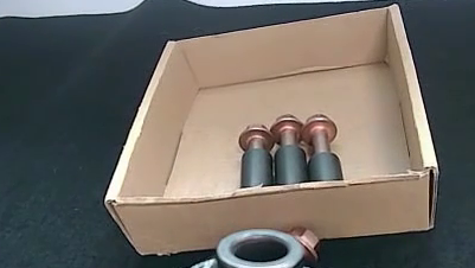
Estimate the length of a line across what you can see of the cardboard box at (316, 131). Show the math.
Real span ≈ 15.2 cm
Edges: (117, 165), (424, 114)
Apparent span = sqrt((424 - 117)^2 + (165 - 114)^2) = 311 px
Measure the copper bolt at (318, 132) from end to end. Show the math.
Real span ≈ 1.9 cm
Edges: (312, 147), (326, 116)
Apparent span = sqrt((326 - 312)^2 + (147 - 116)^2) = 34 px
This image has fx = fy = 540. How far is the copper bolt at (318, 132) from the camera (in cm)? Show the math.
Depth = focal length * real span / apparent span = 540 * 1.9 / 34 = 30.2 cm
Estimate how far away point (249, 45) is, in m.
0.353
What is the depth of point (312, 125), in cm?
29.8
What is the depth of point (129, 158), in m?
0.272
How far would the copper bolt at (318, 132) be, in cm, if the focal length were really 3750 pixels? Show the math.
Depth = focal length * real span / apparent span = 3750 * 1.9 / 34 = 209.6 cm
